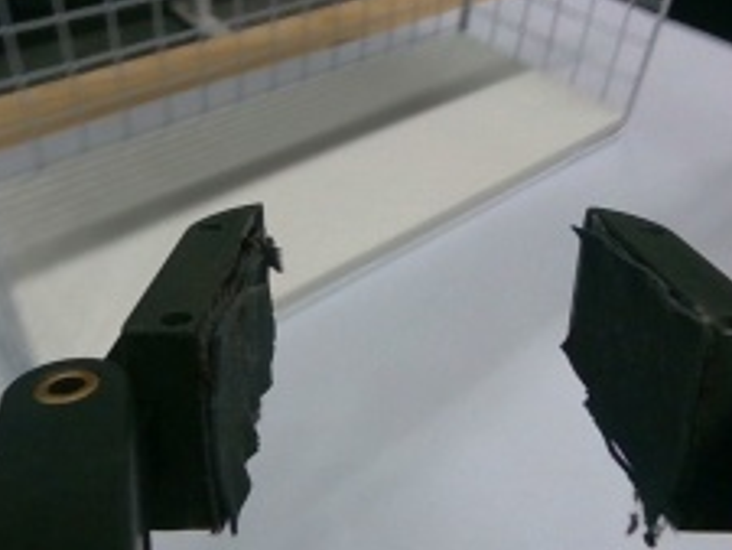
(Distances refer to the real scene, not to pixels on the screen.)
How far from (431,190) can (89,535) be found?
356mm

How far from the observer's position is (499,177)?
41.4 centimetres

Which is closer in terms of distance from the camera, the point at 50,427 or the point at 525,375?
the point at 50,427

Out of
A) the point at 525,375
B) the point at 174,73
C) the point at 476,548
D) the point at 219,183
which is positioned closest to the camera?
the point at 476,548

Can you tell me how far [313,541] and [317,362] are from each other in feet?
0.269

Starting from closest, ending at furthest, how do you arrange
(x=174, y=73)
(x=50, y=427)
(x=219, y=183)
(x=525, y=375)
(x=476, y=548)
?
1. (x=50, y=427)
2. (x=476, y=548)
3. (x=525, y=375)
4. (x=219, y=183)
5. (x=174, y=73)

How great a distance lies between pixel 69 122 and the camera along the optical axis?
42.6 cm

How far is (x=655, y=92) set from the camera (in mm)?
532

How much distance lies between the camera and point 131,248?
0.343 metres

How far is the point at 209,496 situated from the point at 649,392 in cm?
5.3

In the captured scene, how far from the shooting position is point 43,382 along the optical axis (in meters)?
0.073

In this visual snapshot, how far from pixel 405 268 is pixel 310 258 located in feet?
0.164

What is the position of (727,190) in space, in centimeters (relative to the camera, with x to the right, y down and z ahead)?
(22.6, -5.3, 44.2)

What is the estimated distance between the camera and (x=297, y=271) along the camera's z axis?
0.343 m

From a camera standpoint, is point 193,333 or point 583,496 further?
point 583,496

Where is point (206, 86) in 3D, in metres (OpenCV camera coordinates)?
(-0.107, -0.126, 0.465)

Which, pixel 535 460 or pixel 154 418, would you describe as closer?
pixel 154 418

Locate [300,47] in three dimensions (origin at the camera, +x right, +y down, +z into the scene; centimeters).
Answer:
(-4.9, -17.1, 52.3)

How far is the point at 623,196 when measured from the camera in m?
0.428

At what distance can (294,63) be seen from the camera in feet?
1.627

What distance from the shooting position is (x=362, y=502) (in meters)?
0.270

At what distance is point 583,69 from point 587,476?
36.7 centimetres
